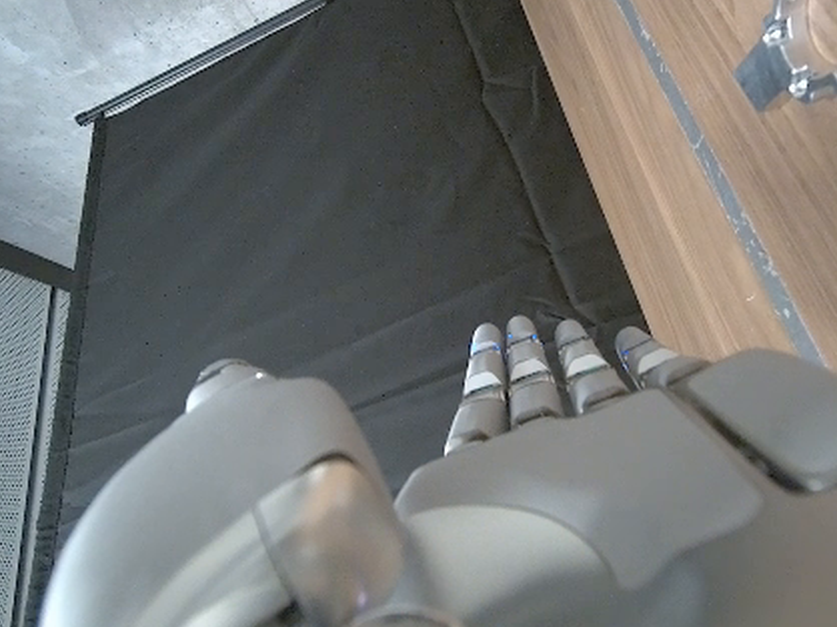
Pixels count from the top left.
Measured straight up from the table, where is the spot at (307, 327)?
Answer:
43 cm
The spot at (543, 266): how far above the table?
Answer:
9 cm
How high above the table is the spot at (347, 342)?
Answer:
37 cm
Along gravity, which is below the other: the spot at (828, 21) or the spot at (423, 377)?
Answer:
the spot at (828, 21)
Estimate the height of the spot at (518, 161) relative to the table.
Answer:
8 cm
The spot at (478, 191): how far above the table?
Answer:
15 cm
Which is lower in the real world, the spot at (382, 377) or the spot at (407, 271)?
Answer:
the spot at (407, 271)
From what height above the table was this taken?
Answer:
15 cm
